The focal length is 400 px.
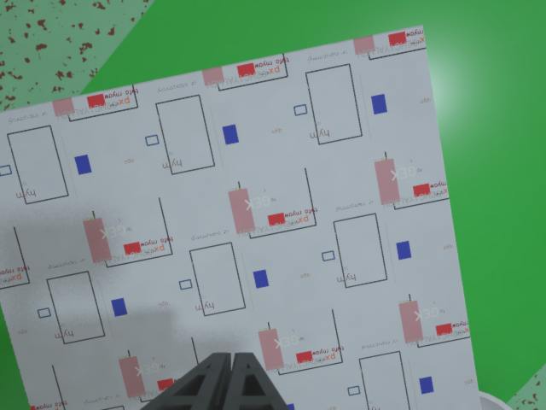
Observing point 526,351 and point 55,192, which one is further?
point 526,351

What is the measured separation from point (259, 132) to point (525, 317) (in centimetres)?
21.9

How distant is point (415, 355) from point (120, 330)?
0.495ft

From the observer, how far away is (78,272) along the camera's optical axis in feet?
0.660

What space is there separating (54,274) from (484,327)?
0.263m

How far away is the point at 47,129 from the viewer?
193 millimetres

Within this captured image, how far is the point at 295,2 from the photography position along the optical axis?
24.5 cm

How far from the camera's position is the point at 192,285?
0.203 metres

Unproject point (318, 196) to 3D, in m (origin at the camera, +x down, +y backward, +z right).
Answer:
(-0.004, -0.198, 0.022)

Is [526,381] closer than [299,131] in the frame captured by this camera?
No

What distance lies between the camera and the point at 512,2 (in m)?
0.247

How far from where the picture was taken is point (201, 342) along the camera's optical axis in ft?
0.676

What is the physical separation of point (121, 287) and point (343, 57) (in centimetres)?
15.6

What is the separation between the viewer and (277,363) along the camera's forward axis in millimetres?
208

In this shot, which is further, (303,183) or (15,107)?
(15,107)

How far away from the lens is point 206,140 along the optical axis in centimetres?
19.5

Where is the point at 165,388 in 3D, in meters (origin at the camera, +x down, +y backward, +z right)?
(0.094, -0.208, -0.056)
